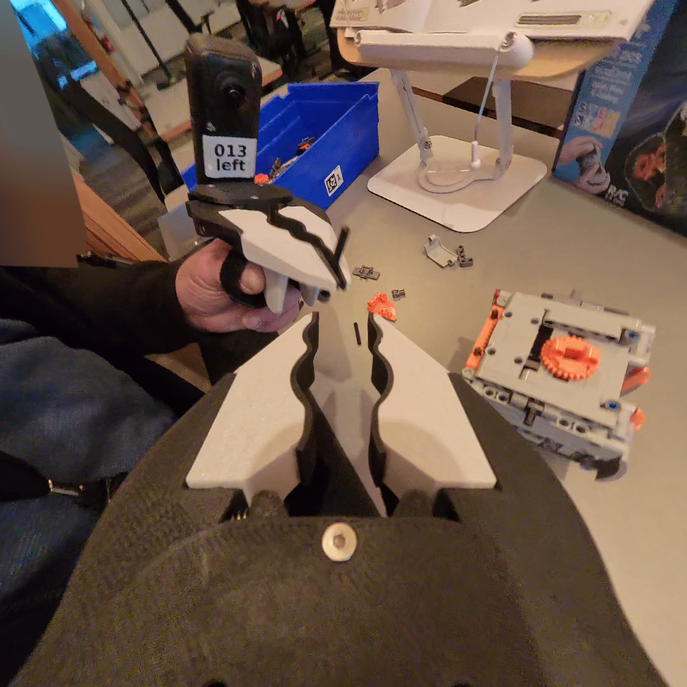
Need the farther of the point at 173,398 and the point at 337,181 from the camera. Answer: The point at 337,181
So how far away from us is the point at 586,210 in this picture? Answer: Roughly 0.349 m
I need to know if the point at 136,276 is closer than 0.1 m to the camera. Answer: No
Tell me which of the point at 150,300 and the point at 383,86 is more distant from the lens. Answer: The point at 383,86
